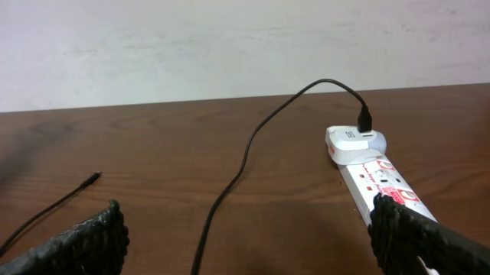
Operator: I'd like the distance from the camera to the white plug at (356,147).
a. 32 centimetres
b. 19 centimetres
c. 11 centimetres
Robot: a
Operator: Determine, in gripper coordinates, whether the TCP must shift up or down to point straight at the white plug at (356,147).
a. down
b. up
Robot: a
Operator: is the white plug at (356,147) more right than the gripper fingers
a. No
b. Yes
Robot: b
